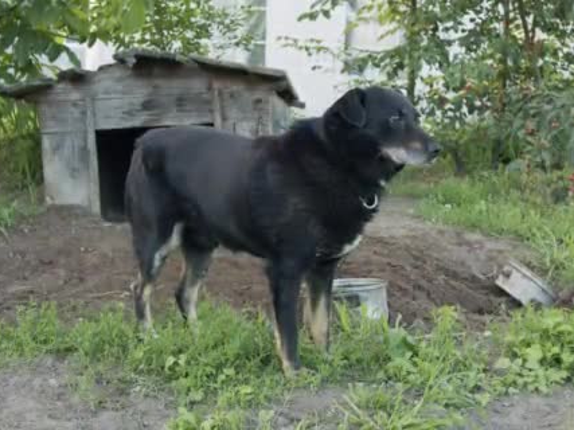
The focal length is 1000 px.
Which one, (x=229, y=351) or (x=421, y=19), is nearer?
(x=229, y=351)

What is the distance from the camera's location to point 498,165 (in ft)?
30.9

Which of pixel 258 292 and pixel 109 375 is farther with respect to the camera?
pixel 258 292

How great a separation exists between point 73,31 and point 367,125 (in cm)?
375

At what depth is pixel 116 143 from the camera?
345 inches

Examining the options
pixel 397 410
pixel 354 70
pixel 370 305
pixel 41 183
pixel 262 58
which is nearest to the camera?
pixel 397 410

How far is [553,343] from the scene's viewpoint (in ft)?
14.9

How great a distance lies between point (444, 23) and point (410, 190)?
5.34 ft

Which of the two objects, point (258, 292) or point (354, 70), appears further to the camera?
point (354, 70)

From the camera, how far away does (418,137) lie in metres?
4.35

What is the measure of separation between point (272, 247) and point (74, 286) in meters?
1.87

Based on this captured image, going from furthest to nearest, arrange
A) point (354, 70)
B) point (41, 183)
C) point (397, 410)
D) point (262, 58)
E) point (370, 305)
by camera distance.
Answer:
point (262, 58)
point (354, 70)
point (41, 183)
point (370, 305)
point (397, 410)

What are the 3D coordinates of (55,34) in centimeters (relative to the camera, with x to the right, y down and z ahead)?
(-177, -139, 772)

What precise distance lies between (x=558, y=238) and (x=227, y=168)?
3177 mm

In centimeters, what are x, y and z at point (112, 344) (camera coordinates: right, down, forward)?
(-83, 61, 475)

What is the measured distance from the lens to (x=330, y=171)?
4432 mm

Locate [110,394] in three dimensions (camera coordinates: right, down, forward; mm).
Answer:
(-758, 772, 4326)

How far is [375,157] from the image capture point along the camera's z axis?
4.44 m

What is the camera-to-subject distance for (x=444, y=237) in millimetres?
7140

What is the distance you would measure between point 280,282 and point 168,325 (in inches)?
29.4

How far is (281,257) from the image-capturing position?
442cm

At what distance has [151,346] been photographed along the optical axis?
15.0 feet

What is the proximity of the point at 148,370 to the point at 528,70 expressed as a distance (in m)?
6.02
